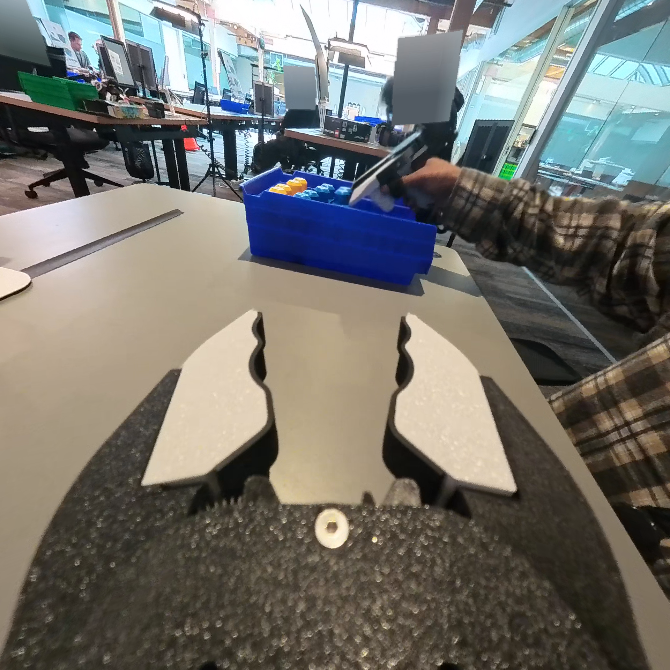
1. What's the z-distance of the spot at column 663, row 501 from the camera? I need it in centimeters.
22.6 centimeters
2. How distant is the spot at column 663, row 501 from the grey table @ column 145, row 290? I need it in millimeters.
534 millimeters
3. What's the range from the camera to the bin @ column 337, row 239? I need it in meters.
0.420 meters
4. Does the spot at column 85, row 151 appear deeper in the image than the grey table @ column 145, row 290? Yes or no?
Yes
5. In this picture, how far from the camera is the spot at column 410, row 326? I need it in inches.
4.5 inches
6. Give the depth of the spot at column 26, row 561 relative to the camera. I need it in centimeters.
13.9 centimeters
